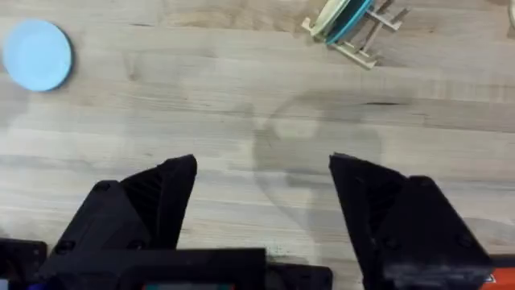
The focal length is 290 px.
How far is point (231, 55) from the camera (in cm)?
47.2
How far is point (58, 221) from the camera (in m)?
0.51
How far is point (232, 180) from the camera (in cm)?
49.0
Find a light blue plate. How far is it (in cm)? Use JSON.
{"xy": [36, 44], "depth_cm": 48.4}
